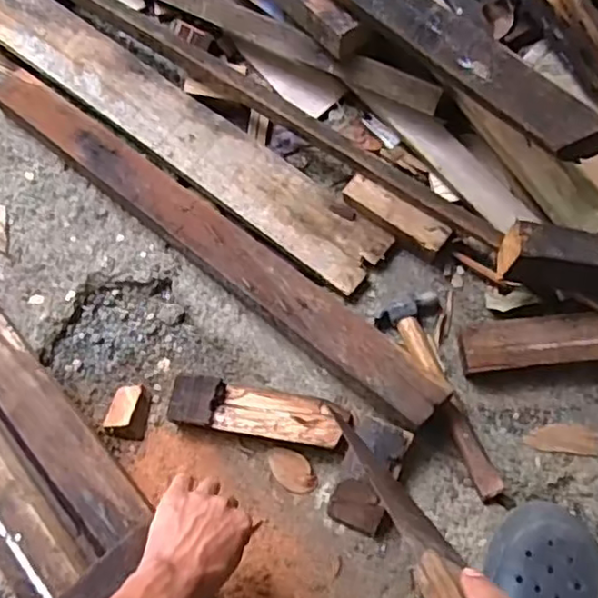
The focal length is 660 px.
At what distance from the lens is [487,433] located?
76.3 centimetres

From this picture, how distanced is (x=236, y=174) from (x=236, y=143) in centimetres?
4.8

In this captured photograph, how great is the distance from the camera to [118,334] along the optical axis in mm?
852

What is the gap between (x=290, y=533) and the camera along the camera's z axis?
0.74m

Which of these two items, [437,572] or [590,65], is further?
[590,65]

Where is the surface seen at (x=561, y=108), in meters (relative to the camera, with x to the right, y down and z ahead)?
(0.277, -0.201, 0.699)

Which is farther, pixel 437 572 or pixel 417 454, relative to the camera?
pixel 417 454

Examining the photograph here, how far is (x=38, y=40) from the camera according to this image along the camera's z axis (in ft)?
3.12

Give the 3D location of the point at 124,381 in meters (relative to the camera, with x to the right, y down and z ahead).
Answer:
(-0.220, 0.104, 0.832)

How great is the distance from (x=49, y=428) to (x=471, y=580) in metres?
0.55

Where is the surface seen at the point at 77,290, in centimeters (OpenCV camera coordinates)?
(-28.9, -1.1, 86.0)

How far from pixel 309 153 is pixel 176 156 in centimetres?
18.0

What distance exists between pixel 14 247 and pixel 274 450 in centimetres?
44.3

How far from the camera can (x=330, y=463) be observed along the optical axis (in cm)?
75.9

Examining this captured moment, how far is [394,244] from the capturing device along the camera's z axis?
843 mm

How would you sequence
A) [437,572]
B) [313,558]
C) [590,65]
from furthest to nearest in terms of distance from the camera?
[590,65] > [313,558] > [437,572]

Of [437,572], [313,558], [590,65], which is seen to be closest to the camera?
[437,572]

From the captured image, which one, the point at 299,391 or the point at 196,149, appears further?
the point at 196,149

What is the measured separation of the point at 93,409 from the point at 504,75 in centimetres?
61.8

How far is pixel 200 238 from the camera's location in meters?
0.80

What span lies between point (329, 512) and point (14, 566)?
33.0 cm

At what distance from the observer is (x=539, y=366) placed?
0.76m

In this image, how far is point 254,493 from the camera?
761 millimetres
